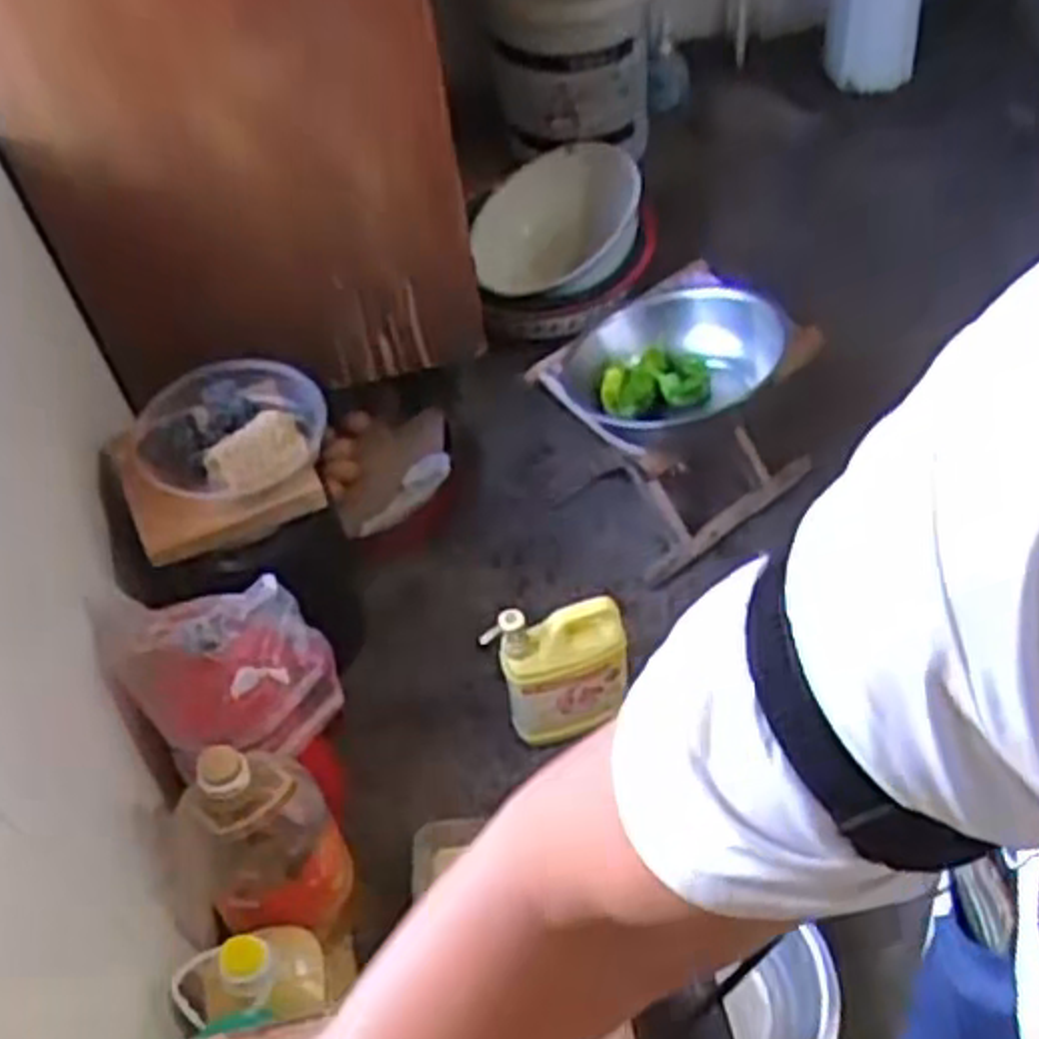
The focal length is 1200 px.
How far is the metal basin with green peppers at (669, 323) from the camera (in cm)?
146.3
